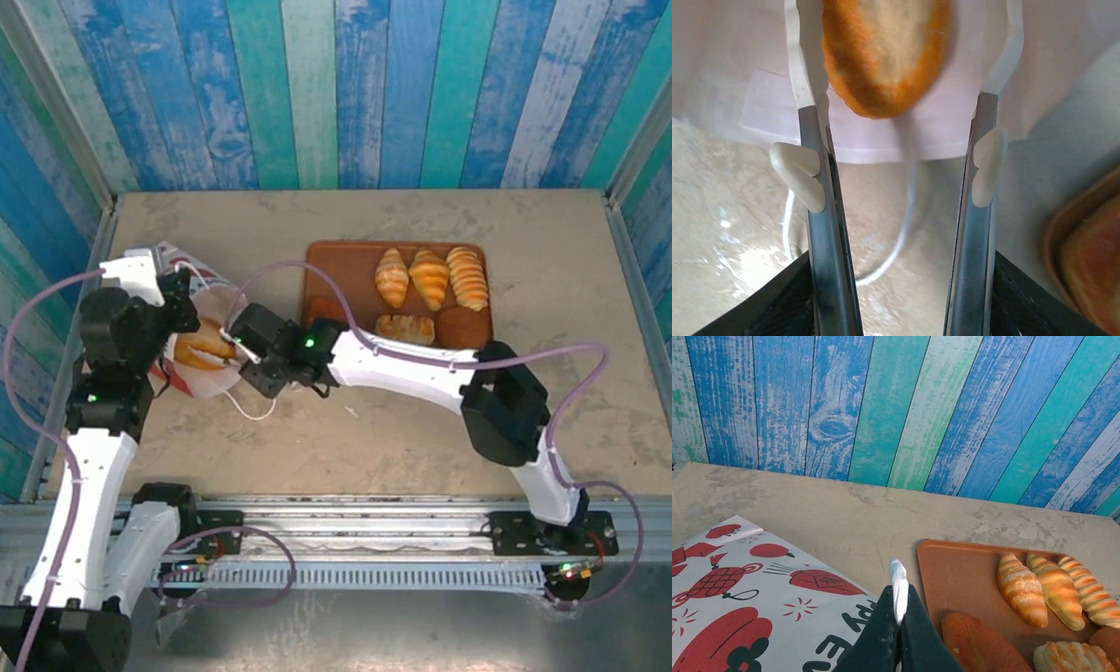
side offset from the jaws to the pale crusty roll at 1067,658	23.4cm to the right
side offset from the jaws to the flat brown tray at 953,571	9.8cm to the right
hand-cam up/down offset from the gripper axis to the pale crusty roll at 1067,658	28.6cm down
the pale crusty roll at 1067,658 ahead of fingertips along the tool axis	16.7cm
measured depth of the flat brown tray at 953,571	49.4cm
